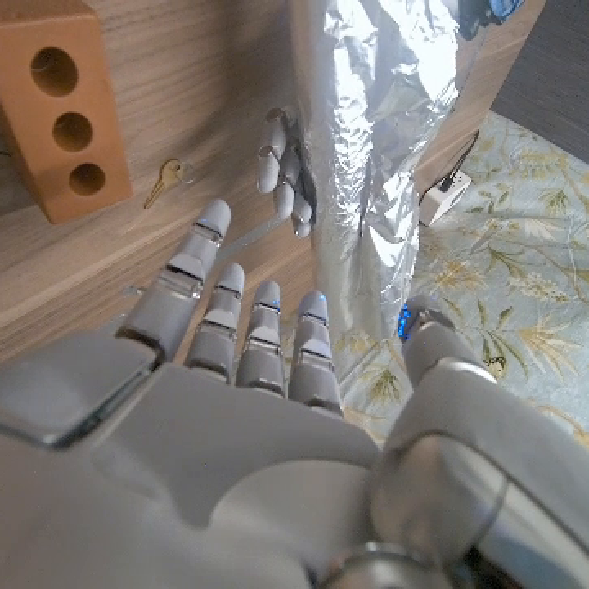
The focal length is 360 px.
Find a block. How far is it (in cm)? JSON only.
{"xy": [41, 98], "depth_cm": 17.7}
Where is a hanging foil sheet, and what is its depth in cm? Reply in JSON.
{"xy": [377, 148], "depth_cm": 23.5}
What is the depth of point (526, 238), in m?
0.813
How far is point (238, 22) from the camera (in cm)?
26.3
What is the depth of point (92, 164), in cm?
22.5
